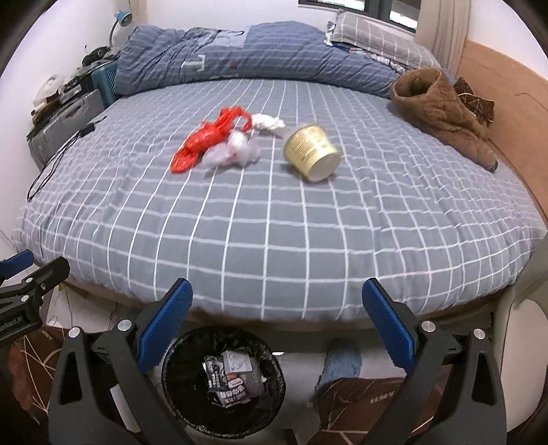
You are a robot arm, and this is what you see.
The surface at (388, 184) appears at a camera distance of 35.3 cm.
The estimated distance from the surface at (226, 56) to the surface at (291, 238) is 91.4 cm.
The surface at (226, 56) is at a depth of 70.2 cm.
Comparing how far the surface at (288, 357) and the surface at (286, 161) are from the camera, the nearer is the surface at (286, 161).
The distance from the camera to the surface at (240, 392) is 45.2 cm.
